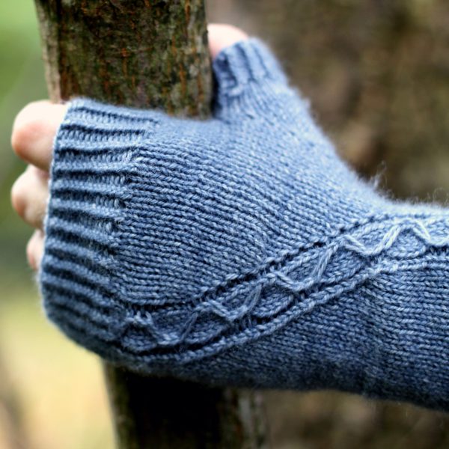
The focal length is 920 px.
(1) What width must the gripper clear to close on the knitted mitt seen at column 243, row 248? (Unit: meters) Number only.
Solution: 0.102
